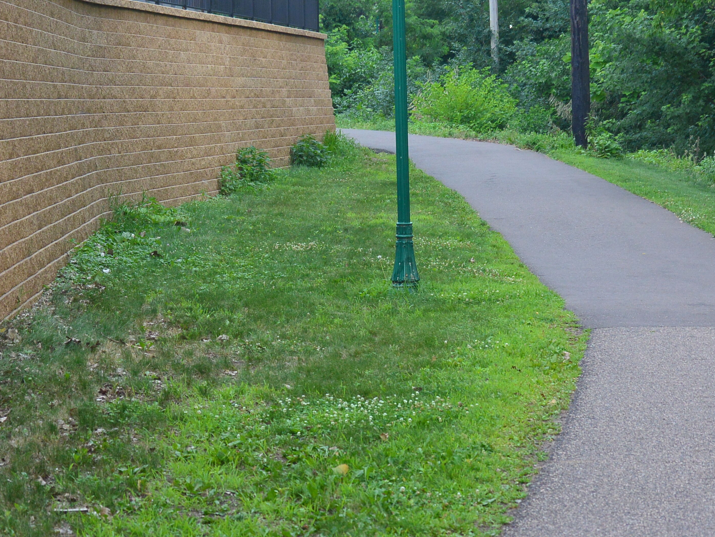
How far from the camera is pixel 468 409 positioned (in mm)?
6557

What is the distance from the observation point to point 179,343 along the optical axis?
823 centimetres

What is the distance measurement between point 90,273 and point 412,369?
4541 mm

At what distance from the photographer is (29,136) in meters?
10.1

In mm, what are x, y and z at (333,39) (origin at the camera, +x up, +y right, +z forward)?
(12376, -1309, 55416)

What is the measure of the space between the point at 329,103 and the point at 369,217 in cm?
1005

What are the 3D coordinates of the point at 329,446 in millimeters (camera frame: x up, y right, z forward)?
(-1010, -158, 5898)

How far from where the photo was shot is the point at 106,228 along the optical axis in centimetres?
1290

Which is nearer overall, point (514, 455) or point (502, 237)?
point (514, 455)

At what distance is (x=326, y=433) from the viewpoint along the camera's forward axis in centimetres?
611

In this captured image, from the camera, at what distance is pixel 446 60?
55.1m

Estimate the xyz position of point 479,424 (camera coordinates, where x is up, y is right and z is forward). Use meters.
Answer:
(-0.94, 0.74, 6.31)

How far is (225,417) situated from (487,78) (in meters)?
35.5

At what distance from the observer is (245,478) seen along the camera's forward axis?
5415mm

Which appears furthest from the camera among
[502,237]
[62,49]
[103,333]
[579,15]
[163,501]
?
[579,15]

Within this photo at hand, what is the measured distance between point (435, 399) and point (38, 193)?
17.3ft

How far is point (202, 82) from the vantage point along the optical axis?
688 inches

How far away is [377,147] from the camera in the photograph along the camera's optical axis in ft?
88.0

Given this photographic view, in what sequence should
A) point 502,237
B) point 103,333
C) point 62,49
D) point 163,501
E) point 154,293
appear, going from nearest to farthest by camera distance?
1. point 163,501
2. point 103,333
3. point 154,293
4. point 62,49
5. point 502,237

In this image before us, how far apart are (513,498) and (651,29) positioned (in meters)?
24.2

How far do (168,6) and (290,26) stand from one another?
637 cm

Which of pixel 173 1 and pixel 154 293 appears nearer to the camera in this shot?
pixel 154 293

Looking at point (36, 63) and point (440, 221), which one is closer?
point (36, 63)
